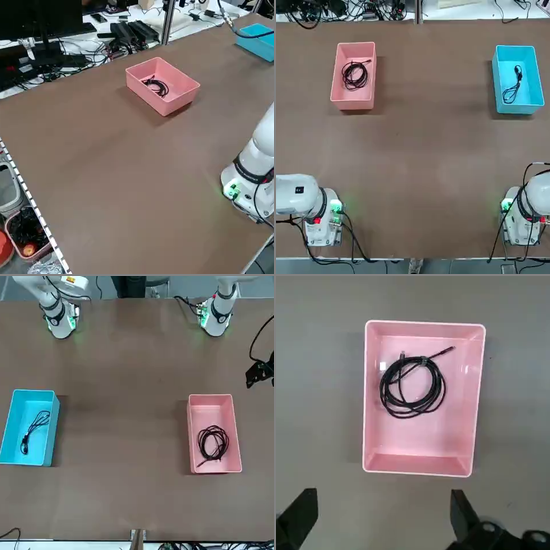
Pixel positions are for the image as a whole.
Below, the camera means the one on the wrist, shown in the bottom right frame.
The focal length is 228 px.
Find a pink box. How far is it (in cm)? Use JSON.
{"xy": [417, 465], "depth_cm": 54.7}
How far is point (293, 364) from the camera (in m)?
0.570
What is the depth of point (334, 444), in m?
0.602
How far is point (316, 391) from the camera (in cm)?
58.0
